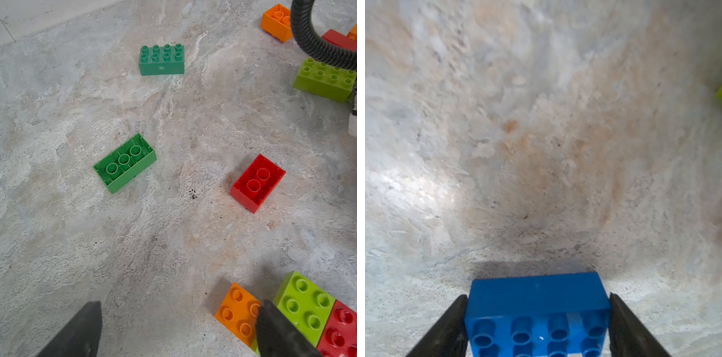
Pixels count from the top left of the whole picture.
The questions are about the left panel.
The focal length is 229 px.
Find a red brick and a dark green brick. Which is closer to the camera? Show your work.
Red brick: pixel (352, 339), depth ~ 15.6 cm
Dark green brick: pixel (162, 59), depth ~ 31.3 cm
Comparison: 15.6 < 31.3
Closer to the camera: red brick
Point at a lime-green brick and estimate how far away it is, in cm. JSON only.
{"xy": [305, 304], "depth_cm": 16.6}
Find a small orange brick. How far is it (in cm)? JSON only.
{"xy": [238, 313], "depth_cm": 18.3}
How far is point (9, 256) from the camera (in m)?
0.236
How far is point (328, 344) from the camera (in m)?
0.156
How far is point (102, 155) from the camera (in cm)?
27.8
